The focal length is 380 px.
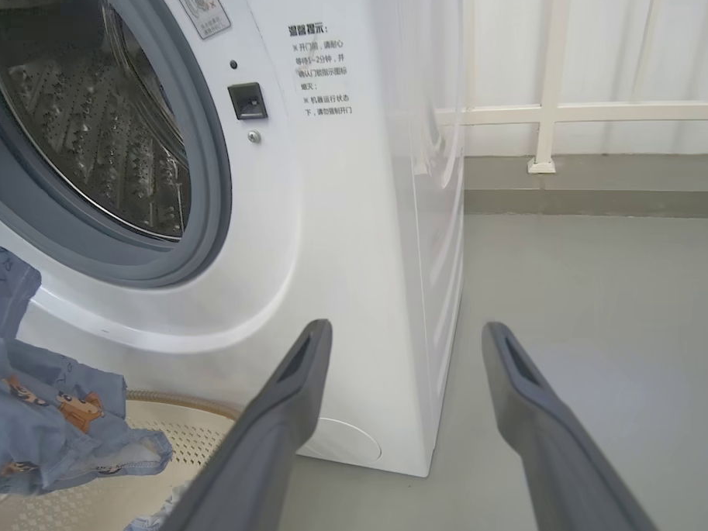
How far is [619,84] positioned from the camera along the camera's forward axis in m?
0.781

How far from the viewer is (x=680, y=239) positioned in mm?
718

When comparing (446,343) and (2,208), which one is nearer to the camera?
(2,208)

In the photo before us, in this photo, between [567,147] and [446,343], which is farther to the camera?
[567,147]

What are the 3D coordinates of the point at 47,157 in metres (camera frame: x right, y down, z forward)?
(-0.349, -0.123, 0.460)

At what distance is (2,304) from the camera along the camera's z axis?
1.003 feet

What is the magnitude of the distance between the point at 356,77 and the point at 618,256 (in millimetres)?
752

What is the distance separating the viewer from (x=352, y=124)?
21.8 cm

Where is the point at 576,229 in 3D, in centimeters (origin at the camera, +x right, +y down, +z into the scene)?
(51.2, -8.3, 81.9)

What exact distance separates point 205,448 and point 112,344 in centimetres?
17.9

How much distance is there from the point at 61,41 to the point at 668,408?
0.921 metres

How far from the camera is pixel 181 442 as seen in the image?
1.719ft

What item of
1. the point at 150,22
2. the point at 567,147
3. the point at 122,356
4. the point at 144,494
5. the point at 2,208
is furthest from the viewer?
the point at 567,147

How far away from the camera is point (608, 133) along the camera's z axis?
2.980 feet

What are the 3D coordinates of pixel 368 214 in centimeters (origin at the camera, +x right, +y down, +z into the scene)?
(1.1, -3.4, 25.0)

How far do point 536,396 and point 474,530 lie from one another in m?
0.440

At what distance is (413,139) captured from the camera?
26.2 centimetres

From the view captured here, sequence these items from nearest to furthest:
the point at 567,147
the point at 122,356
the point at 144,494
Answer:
1. the point at 122,356
2. the point at 144,494
3. the point at 567,147

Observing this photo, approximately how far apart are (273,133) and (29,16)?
0.410 m

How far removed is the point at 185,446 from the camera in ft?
1.752

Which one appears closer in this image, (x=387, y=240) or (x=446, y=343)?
(x=387, y=240)

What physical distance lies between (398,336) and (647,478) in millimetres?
373

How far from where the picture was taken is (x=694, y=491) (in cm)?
37.6
